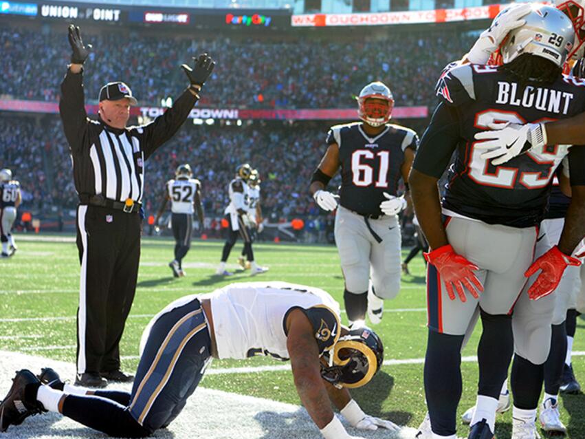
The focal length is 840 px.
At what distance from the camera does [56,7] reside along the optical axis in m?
41.0

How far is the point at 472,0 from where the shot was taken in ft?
120

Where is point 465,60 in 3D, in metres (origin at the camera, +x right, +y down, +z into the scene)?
(0.76, -0.70, 3.67)

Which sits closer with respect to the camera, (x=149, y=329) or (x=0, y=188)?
(x=149, y=329)

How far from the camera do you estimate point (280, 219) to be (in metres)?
30.6

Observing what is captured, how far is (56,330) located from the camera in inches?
272

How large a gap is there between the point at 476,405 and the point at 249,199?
11655 mm

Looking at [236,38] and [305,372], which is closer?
[305,372]

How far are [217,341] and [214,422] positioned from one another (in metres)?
0.51

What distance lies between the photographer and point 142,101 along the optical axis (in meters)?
40.4

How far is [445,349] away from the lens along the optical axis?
10.6 feet

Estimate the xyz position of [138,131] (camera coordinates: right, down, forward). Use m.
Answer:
(-1.01, -0.58, 5.60)

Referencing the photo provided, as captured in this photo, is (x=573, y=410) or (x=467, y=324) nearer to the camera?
(x=467, y=324)

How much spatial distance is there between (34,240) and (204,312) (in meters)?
20.4

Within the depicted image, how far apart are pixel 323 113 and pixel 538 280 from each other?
113 feet

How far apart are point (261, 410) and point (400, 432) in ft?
2.51

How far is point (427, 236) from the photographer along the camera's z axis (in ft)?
10.9

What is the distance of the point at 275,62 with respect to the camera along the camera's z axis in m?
41.0

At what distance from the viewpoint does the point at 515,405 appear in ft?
11.5

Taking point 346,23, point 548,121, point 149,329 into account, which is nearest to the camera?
point 548,121

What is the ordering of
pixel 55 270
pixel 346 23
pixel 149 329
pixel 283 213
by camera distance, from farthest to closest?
pixel 346 23, pixel 283 213, pixel 55 270, pixel 149 329

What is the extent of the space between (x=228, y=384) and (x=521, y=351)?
2044 millimetres

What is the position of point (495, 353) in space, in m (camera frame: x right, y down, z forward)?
(0.84, 0.55, 3.39)
